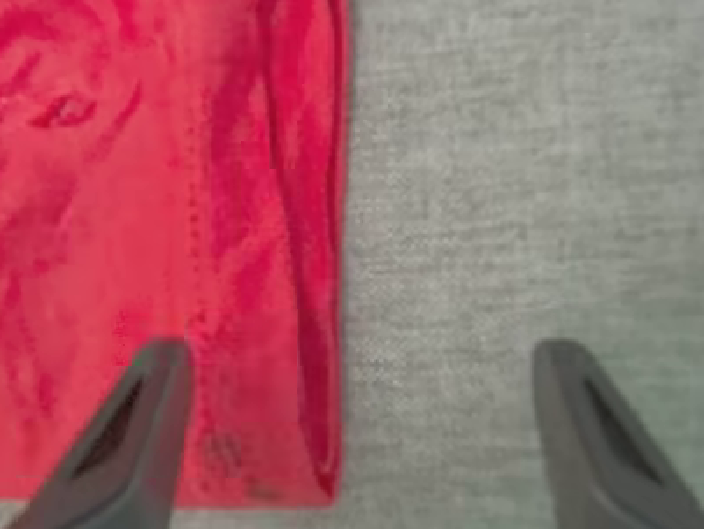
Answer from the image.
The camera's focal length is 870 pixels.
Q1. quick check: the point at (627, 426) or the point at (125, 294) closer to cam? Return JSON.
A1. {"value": "point at (627, 426)"}

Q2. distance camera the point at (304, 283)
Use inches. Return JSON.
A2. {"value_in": 4.8}

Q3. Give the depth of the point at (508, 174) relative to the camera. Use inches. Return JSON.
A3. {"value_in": 4.7}

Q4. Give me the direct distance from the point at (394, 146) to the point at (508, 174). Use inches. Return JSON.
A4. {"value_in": 0.7}

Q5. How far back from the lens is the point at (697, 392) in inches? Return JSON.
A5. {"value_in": 4.4}

